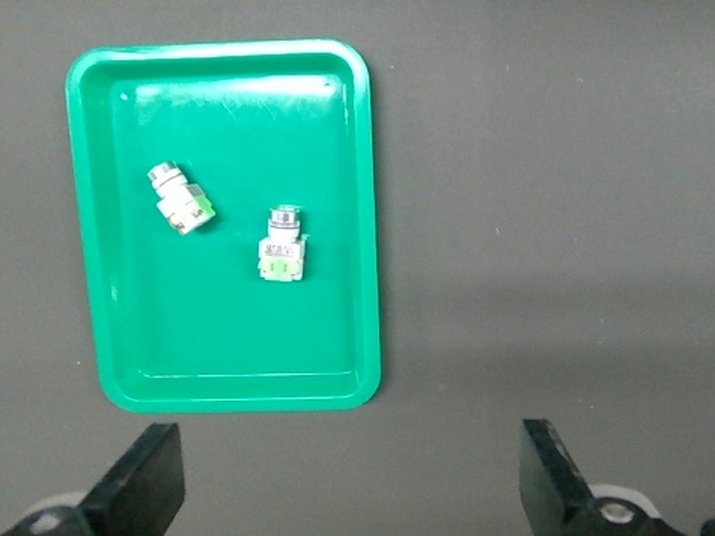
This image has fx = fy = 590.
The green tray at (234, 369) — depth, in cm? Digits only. 58.0
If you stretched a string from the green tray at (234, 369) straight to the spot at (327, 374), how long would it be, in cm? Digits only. 9.1
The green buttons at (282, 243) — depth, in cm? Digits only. 52.3
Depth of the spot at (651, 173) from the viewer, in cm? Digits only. 50.9
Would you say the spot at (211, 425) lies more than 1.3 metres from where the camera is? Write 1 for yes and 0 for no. 0
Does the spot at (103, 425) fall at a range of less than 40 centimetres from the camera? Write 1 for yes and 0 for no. 0
